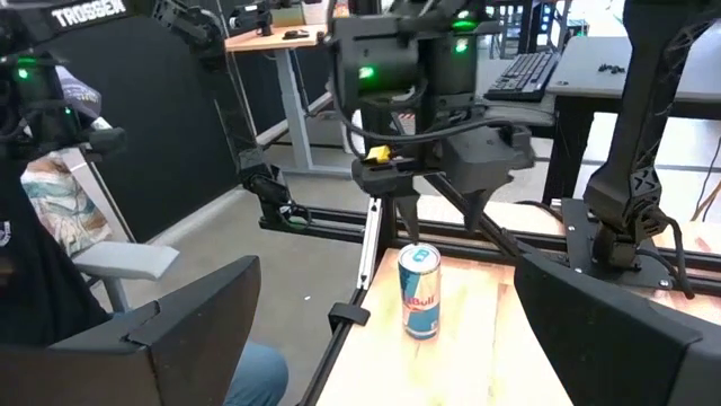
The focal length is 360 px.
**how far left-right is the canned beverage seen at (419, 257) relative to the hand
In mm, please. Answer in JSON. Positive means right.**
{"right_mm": 67}

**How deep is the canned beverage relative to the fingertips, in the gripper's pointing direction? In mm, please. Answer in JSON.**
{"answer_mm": 309}

